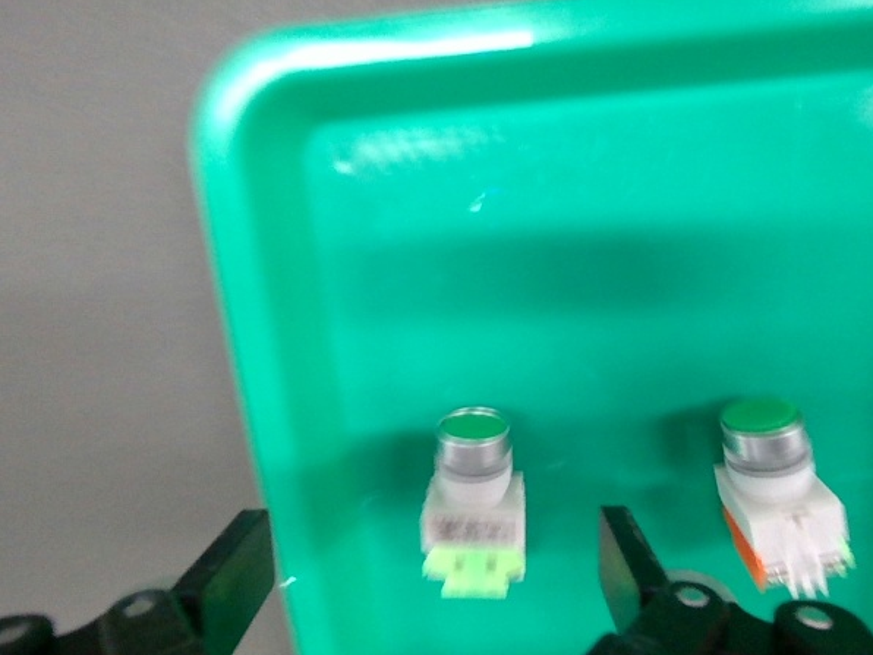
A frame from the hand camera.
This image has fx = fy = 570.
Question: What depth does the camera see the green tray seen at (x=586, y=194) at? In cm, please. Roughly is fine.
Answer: 20

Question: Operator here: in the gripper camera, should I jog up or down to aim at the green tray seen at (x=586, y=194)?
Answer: up

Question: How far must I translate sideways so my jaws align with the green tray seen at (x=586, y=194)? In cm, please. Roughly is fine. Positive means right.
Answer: 5

